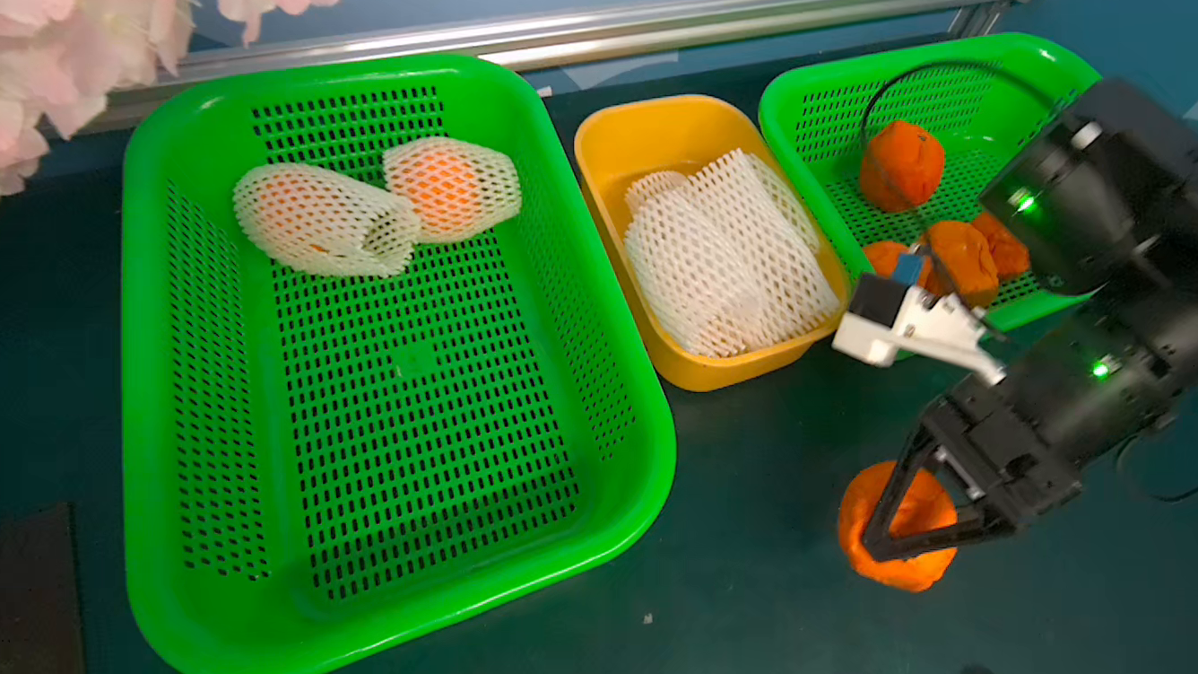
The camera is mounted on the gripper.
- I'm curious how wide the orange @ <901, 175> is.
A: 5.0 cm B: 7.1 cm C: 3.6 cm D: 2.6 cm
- B: 7.1 cm
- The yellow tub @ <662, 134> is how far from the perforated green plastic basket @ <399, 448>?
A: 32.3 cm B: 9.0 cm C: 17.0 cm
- A: 32.3 cm
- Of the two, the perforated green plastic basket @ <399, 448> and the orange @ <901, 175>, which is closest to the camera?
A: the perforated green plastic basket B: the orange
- A: the perforated green plastic basket
